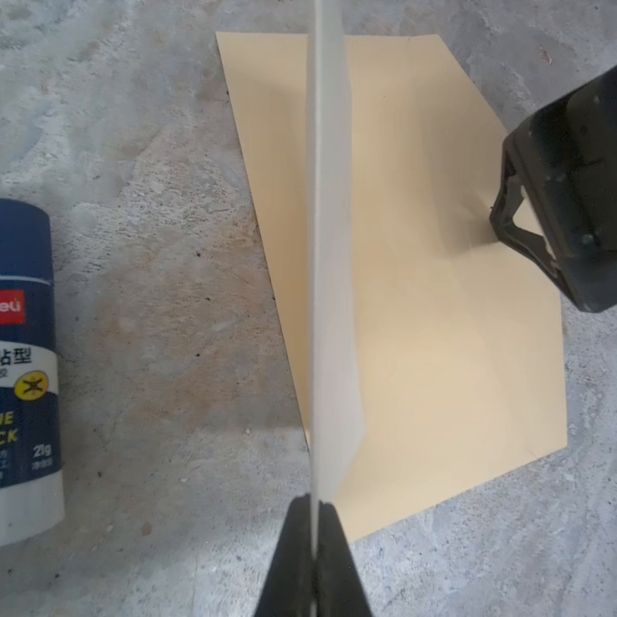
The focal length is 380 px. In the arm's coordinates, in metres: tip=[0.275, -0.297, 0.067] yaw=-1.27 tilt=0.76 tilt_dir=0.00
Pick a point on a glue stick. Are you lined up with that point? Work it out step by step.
Glue stick: at (13, 506)
Going straight down, the gripper lands at: (259, 475)
Error right in the image ~ -0.074 m
Error up in the image ~ 0.000 m
Image right, in the arm's axes = (cos(yaw), sin(yaw)) = (cos(-1.27), sin(-1.27)) = (0.296, -0.955)
Image up, in the arm's axes = (-sin(yaw), cos(yaw)) = (0.955, 0.296)
Move = error right * image right + error up * image up = -0.074 * (0.296, -0.955) + 0.000 * (0.955, 0.296) = (-0.022, 0.071) m
Goal = tip + move = (0.275, -0.297) + (-0.022, 0.071) = (0.253, -0.226) m
Length of the move = sqrt((-0.022)**2 + 0.071**2) = 0.074 m
Lined up (within 0.02 m)? 0.074 >= 0.02, so no
